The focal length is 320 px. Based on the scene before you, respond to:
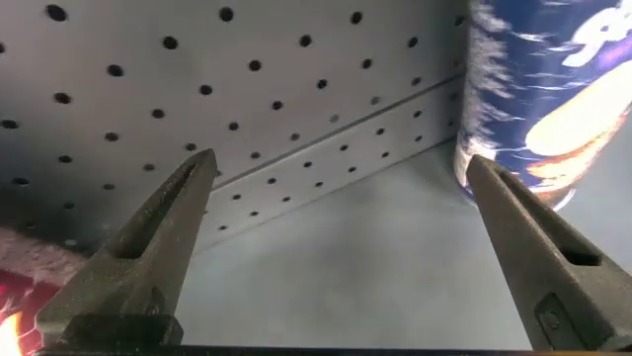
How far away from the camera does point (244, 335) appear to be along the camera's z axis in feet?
0.668

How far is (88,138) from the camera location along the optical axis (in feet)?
0.484

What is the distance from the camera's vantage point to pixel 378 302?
0.638 feet

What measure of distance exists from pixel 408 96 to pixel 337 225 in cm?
9.6

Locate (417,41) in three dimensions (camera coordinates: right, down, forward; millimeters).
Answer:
(51, -71, 162)

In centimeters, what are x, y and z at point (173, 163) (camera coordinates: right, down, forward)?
(-7.6, -1.0, 17.2)

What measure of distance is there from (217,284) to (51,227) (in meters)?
0.102

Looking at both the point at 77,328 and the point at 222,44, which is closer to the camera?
the point at 77,328

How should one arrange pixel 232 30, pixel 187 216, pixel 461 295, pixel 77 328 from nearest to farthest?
1. pixel 77 328
2. pixel 187 216
3. pixel 232 30
4. pixel 461 295

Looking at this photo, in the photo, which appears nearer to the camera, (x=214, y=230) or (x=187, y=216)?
(x=187, y=216)

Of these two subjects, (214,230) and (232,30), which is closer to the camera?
(232,30)

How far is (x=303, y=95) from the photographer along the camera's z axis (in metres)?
0.166

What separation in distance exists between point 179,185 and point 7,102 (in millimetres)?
89

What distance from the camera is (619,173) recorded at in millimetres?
191

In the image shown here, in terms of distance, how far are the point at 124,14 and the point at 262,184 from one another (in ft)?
0.377

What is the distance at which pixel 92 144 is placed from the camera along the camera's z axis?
15.1 cm

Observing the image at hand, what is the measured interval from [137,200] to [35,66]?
83 mm

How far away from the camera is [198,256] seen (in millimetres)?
234

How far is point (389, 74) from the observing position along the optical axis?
172 millimetres

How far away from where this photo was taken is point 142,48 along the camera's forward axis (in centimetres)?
12.6

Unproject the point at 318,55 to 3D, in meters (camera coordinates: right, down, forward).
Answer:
(0.001, -0.059, 0.151)

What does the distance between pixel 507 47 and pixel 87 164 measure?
7.91 inches

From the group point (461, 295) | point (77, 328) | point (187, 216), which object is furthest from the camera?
point (461, 295)
